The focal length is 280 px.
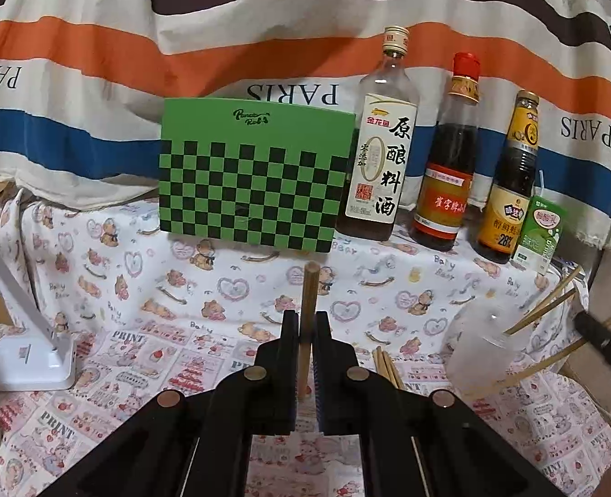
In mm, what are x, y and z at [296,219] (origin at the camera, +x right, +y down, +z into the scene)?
(-8, -26, 255)

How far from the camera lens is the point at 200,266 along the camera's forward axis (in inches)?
11.72

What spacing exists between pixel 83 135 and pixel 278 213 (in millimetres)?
270

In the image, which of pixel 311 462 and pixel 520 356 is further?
pixel 520 356

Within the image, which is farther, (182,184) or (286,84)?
(286,84)

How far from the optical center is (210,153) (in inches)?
8.92

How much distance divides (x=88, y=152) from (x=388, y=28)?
1.274 feet

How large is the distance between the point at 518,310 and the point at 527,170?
20.3 cm

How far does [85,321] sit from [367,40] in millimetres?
597

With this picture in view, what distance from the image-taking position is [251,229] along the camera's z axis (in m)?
0.259

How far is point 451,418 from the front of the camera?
0.176 ft

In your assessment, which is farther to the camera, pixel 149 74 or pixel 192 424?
pixel 149 74

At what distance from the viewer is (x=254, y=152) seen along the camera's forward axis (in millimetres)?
228

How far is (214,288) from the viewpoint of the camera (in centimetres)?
30.5

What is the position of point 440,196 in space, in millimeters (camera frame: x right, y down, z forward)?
(163, -61, 303)

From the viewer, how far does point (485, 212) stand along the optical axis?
1.094ft

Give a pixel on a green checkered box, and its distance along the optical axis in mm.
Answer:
(253, 184), 240 mm

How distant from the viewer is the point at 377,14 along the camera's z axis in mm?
275

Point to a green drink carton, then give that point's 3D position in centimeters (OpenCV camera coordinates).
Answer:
(538, 234), at (35.4, -2.0, 31.2)

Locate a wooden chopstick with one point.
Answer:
(308, 302)
